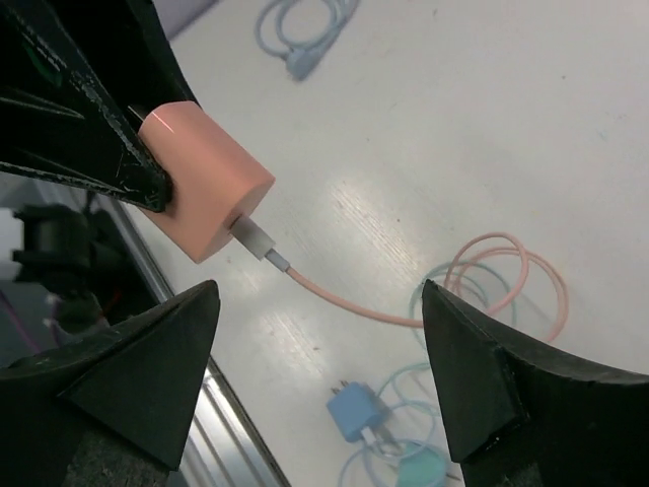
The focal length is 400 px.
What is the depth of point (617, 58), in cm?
47.8
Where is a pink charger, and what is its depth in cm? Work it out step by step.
Position in the image: (221, 183)
Opposite edges: (139, 130), (235, 220)
Size in the image = sqrt((235 - 139)^2 + (220 - 130)^2) = 132 px
Physical size ≈ 4.5 cm
Distance from the camera = focal length * physical size / size in the image = 400 * 4.5 / 132 = 13.6 cm
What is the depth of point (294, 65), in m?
0.59
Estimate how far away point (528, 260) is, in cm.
43.6
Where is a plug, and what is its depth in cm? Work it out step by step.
Position in the image: (355, 411)
Opposite edges: (339, 392), (369, 428)
Size in the image = sqrt((369 - 339)^2 + (428 - 392)^2) = 47 px
Physical size ≈ 4.6 cm
Distance from the camera = focal length * physical size / size in the image = 400 * 4.6 / 47 = 39.1 cm
